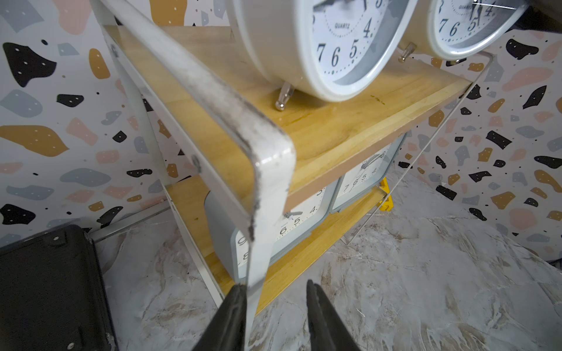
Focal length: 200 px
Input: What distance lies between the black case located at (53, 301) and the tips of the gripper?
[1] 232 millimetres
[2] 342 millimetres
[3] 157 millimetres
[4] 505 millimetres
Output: [2]
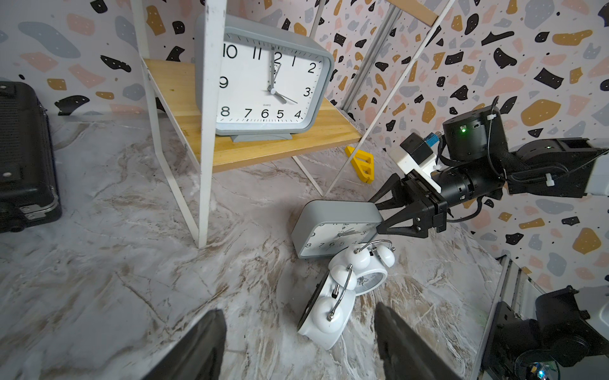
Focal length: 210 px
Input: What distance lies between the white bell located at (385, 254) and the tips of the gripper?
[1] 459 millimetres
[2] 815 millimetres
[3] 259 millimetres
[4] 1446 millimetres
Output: [3]
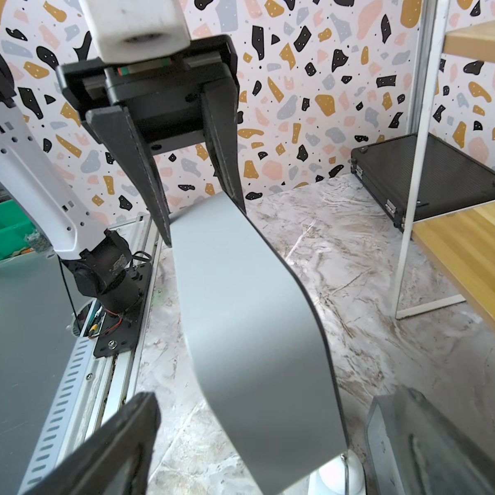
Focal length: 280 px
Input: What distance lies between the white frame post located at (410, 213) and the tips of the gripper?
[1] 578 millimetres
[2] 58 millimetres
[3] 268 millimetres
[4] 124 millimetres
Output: [3]
